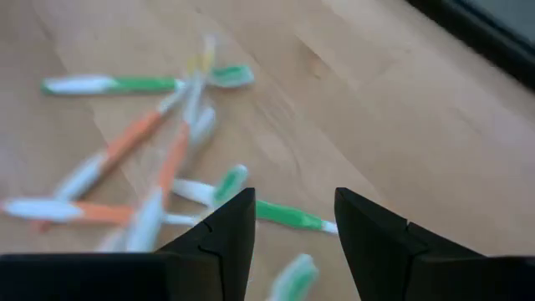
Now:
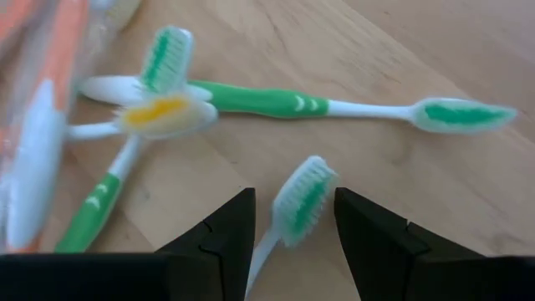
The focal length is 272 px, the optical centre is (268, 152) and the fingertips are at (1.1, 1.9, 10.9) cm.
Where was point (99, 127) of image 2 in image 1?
[183, 218]
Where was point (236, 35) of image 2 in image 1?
[272, 164]
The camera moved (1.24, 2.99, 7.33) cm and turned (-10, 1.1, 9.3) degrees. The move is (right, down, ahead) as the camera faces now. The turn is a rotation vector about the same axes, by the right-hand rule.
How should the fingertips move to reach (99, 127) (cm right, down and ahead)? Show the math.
In image 1: (183, 218)
Lens distortion: small
Corrected for the turn = (183, 218) rotated by (10, -1.1, -9.3) degrees = (188, 183)
Disparity in x = 188 - 99 = 89 px
Pixels from centre = 188 - 268 = -80 px
Depth = (focal length · move right - pixels from centre · move ahead) / disparity = (272 · 1.24 - (-80) · 7.33) / 89 = (337.28 - (-586.4)) / 89 = 923.68 / 89 = 10.4 cm
Right of the camera = (x - centre x) · depth / focal length = (99 - 268) · 10.4 / 272 = -6.5 cm
Down from the camera = (y - centre y) · depth / focal length = (127 - 152) · 10.4 / 272 = -1.0 cm
Offset = (right, down, depth) - fingertips = (-6.5, -1.0, 10.4) - (1.1, 1.9, 10.9) = (-7.6, -2.9, -0.5) cm
Would closing now pinch that exact spot? no
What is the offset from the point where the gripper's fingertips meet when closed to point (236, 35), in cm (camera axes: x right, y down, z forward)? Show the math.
In image 1: (272, 164)
Lens distortion: small
Corrected for the turn = (272, 164) rotated by (10, -1.1, -9.3) degrees = (265, 116)
Disparity in y = 116 - 35 = 81 px
Pixels from centre = 116 - 152 = -36 px
Depth = (focal length · move down - pixels from centre · move ahead) / disparity = (272 · 2.99 - (-36) · 7.33) / 81 = (813.28 - (-263.88)) / 81 = 1077.16 / 81 = 13.3 cm
Right of the camera = (x - centre x) · depth / focal length = (236 - 268) · 13.3 / 272 = -1.6 cm
Down from the camera = (y - centre y) · depth / focal length = (35 - 152) · 13.3 / 272 = -5.7 cm
Offset = (right, down, depth) - fingertips = (-1.6, -5.7, 13.3) - (1.1, 1.9, 10.9) = (-2.7, -7.6, 2.4) cm
Would closing now pinch that exact spot? no
